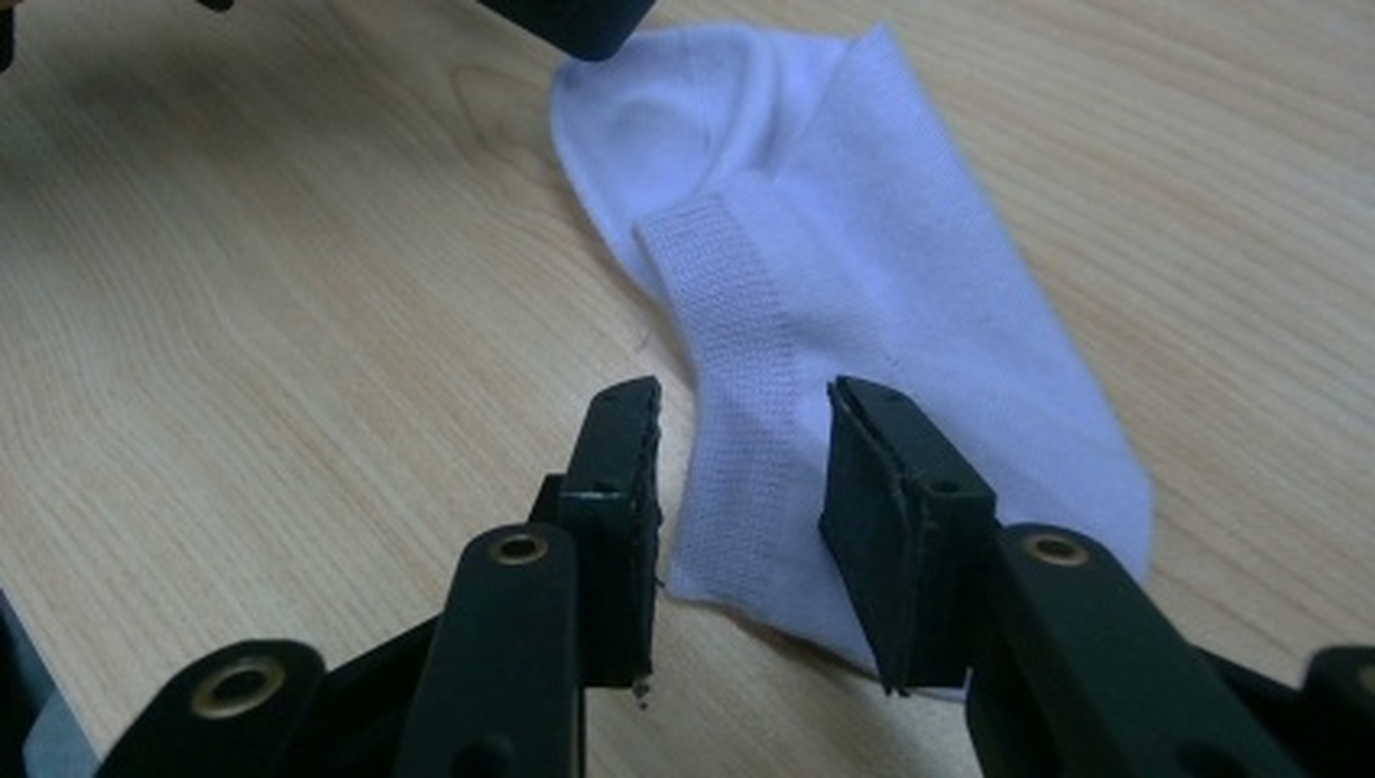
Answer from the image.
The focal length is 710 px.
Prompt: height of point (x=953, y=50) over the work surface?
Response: Its height is 0.0 cm.

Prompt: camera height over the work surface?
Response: The camera is at 11.7 cm.

